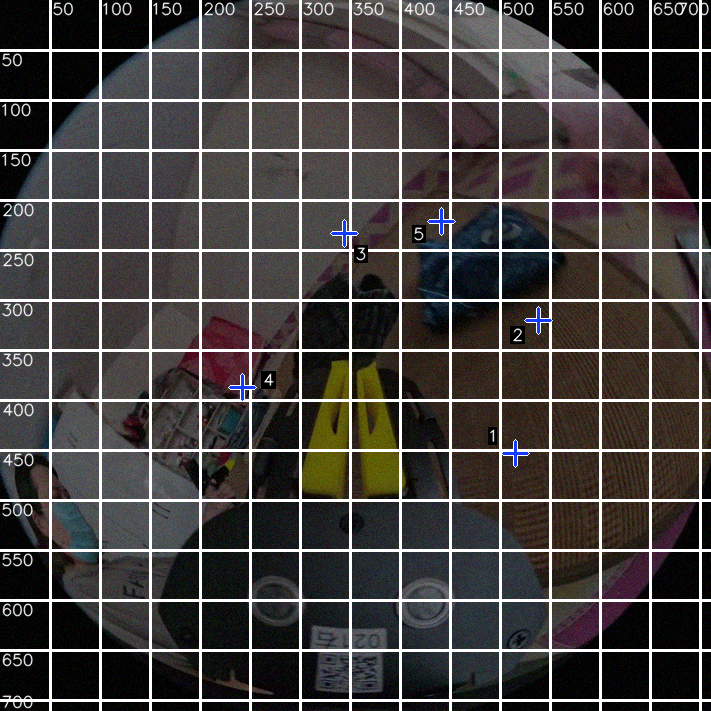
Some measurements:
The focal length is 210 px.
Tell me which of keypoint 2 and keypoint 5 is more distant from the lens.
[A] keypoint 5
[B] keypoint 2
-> A
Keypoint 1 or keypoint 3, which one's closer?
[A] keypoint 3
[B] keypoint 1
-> B
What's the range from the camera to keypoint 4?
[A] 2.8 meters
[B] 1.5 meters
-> A
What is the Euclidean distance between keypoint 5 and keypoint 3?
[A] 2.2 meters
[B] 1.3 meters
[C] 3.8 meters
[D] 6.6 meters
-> B
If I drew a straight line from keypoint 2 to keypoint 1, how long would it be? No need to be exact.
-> 0.2 meters
